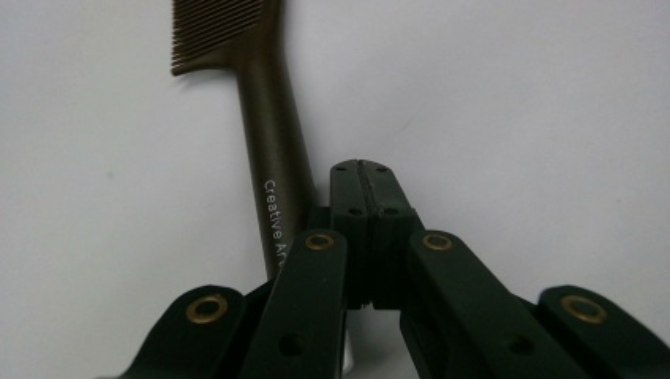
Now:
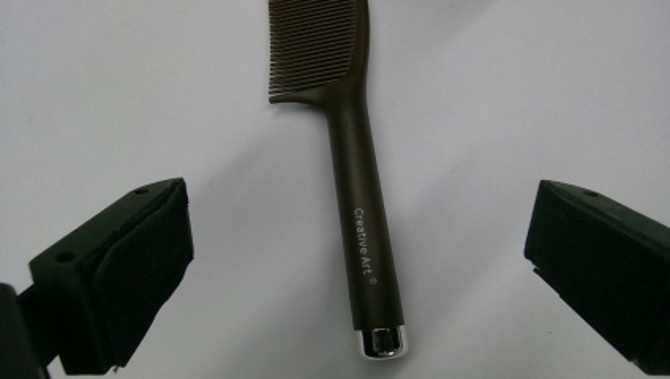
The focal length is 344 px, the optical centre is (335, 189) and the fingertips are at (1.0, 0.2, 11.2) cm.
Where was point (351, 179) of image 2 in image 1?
[262, 145]
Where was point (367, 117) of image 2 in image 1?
[284, 71]
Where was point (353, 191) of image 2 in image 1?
[266, 159]
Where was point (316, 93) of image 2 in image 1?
[221, 53]
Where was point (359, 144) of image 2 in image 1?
[272, 103]
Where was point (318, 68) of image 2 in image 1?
[224, 25]
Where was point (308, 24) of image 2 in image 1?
out of view
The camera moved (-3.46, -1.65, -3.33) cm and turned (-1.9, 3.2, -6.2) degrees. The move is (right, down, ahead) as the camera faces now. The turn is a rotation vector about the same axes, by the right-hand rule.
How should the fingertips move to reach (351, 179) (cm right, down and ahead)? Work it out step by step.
Match in image 1: (262, 145)
Lens distortion: small
Without the rotation = (262, 145) rotated by (1.9, -3.2, 6.2) degrees = (247, 124)
Disparity in x = 247 - 351 = -104 px
Pixels from centre = 247 - 335 = -88 px
Depth = (focal length × move right - pixels from centre × move ahead) / disparity = (344 × (-3.46) - (-88) × (-3.33)) / (-104) = (-1190.24 - 293.04) / (-104) = -1483.28 / (-104) = 14.3 cm
Right of the camera = (x - centre x) × depth / focal length = (351 - 335) × 14.3 / 344 = 0.7 cm
Down from the camera = (y - centre y) × depth / focal length = (179 - 189) × 14.3 / 344 = -0.4 cm
Offset = (right, down, depth) - fingertips = (0.7, -0.4, 14.3) - (1.0, 0.2, 11.2) = (-0.3, -0.6, 3.1) cm
Between the fingers? no
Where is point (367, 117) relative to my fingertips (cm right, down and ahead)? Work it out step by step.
Match in image 1: (284, 71)
Lens distortion: small
Without the rotation = (284, 71) rotated by (1.9, -3.2, 6.2) degrees = (277, 51)
Disparity in x = 277 - 367 = -90 px
Pixels from centre = 277 - 335 = -58 px
Depth = (focal length × move right - pixels from centre × move ahead) / disparity = (344 × (-3.46) - (-58) × (-3.33)) / (-90) = (-1190.24 - 193.14) / (-90) = -1383.38 / (-90) = 15.4 cm
Right of the camera = (x - centre x) × depth / focal length = (367 - 335) × 15.4 / 344 = 1.4 cm
Down from the camera = (y - centre y) × depth / focal length = (117 - 189) × 15.4 / 344 = -3.2 cm
Offset = (right, down, depth) - fingertips = (1.4, -3.2, 15.4) - (1.0, 0.2, 11.2) = (0.4, -3.4, 4.2) cm
Between the fingers? no
